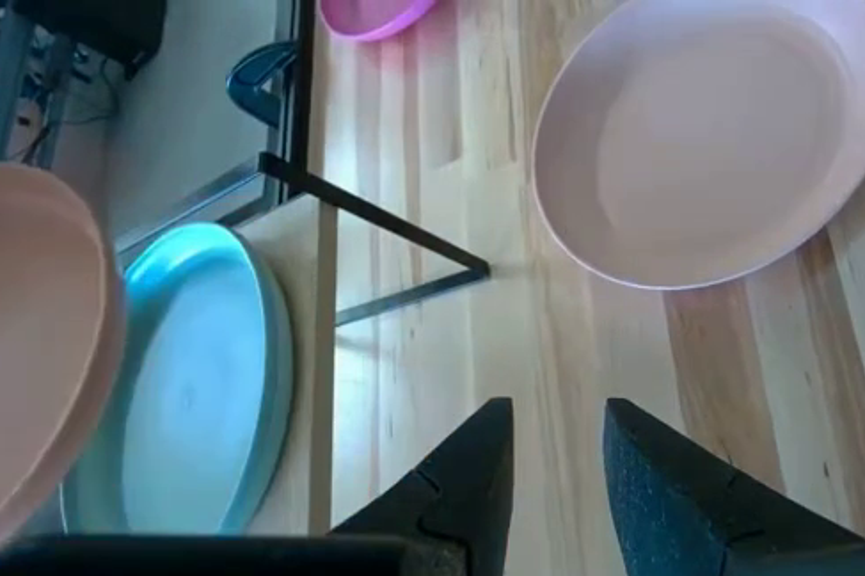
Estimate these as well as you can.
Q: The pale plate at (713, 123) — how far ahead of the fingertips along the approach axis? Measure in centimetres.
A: Around 25.9 centimetres.
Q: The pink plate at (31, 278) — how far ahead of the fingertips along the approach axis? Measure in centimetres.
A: Around 14.2 centimetres.
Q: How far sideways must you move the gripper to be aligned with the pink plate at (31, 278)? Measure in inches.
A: Left by 8.7 inches.
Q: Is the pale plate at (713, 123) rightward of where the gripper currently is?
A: Yes.
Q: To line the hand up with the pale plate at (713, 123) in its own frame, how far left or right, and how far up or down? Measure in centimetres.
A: Right by 10.6 centimetres; up by 5.2 centimetres.
